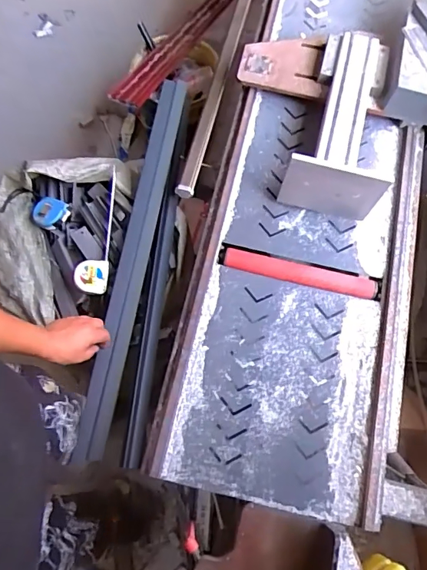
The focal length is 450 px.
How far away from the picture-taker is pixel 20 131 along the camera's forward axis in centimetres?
191.1

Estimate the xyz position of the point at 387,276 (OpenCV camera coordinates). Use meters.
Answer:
(0.348, -0.018, 0.910)

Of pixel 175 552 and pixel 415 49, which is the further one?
pixel 175 552

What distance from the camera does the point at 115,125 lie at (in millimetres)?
1869

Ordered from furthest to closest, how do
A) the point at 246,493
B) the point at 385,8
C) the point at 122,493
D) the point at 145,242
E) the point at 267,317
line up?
the point at 122,493
the point at 385,8
the point at 145,242
the point at 267,317
the point at 246,493

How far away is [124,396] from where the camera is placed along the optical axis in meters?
1.290

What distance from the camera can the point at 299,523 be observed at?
75.3 centimetres

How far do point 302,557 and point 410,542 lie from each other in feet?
2.735

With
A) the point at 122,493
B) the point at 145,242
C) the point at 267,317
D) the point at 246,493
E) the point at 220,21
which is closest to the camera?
the point at 246,493

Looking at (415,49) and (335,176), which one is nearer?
(335,176)

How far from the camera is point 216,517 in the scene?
51.56 inches

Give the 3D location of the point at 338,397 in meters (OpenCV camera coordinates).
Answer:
(0.229, 0.206, 0.834)

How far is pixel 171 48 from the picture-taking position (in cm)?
147.5

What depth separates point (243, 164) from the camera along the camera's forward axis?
3.229 ft

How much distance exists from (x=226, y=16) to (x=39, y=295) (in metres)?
1.584

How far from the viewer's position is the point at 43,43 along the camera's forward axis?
2.010m

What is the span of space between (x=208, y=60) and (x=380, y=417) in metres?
1.350

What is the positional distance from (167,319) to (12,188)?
1.456 feet

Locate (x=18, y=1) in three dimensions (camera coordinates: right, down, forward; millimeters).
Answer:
(-861, -1252, 2013)

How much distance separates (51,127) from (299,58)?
1.231 metres

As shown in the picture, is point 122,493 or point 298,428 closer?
point 298,428

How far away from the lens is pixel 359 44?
976 mm

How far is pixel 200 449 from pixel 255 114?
2.325 ft
